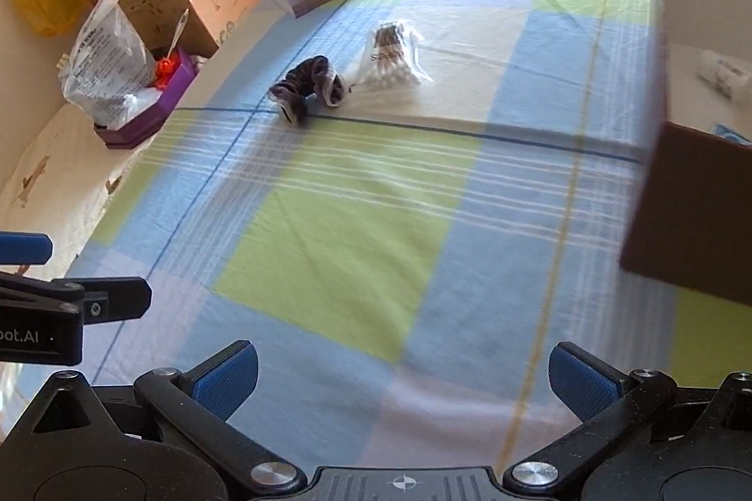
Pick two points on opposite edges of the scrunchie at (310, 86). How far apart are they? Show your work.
Real size ≈ 5.4 cm
Opposite edges: (281, 111), (336, 72)
Apparent size = √((336 − 281)² + (111 − 72)²) = 67 px
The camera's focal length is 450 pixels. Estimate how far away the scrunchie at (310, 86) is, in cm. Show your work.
Distance = focal length × real size / apparent size = 450 × 5.4 / 67 = 36.3 cm
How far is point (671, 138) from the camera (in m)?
0.142
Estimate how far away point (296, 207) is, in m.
0.314
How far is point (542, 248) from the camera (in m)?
0.254
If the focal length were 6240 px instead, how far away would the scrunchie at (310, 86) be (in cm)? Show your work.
Distance = focal length × real size / apparent size = 6240 × 5.4 / 67 = 502.9 cm
